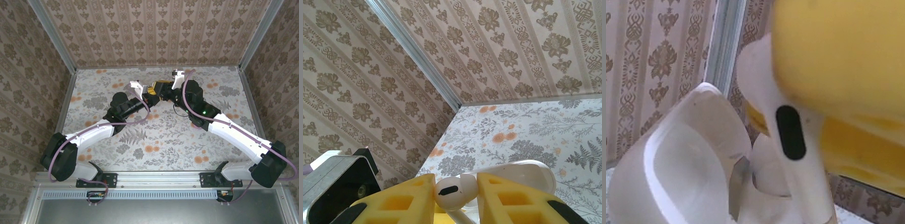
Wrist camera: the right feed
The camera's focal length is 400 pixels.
Estimate the real-world distance between the lid at (676, 189) and the white earbud at (788, 134). Answer in inches. Format: JSON
Answer:
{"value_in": 0.8}
In this picture, how far from the camera is the lid at (676, 189) (inches)? Format: JSON
Answer:
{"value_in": 2.3}
Less than 7 inches from the camera: is that where the point at (719, 199) is? Format: JSON
Answer:
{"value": true}
Estimate the camera's range to the white earbud at (788, 134). Answer in inches. Format: JSON
Answer:
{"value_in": 2.1}
Tell me the distance between the camera and the point at (704, 99). Answer in inches. Format: JSON
Answer:
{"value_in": 3.4}
camera to the point at (724, 184) distance pls
Answer in inches. Format: JSON
Answer:
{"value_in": 2.9}
I'd like the distance from the camera to the point at (826, 59). Answer in inches. Format: JSON
Answer:
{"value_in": 1.7}
Quick one: depth of the point at (647, 174) (inches)? Format: JSON
Answer:
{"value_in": 2.1}
